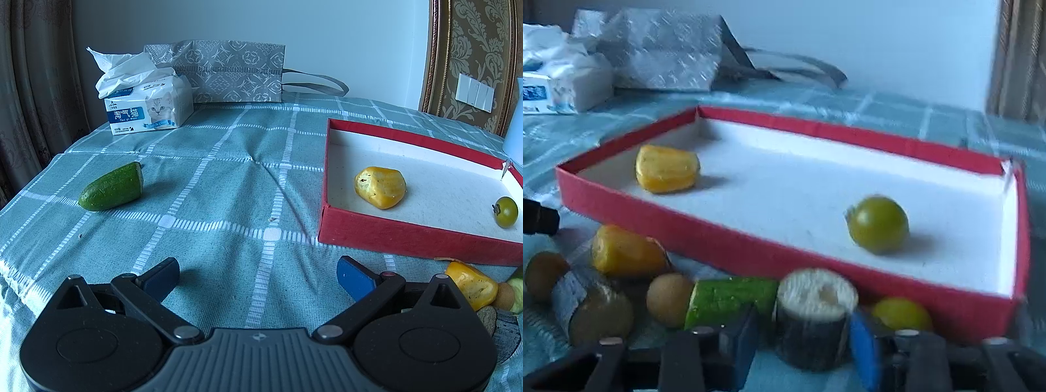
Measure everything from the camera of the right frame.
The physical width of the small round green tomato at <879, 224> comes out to 4 cm.
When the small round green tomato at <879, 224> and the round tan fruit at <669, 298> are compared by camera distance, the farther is the small round green tomato.
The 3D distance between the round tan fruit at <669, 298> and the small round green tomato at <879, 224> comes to 13 cm.
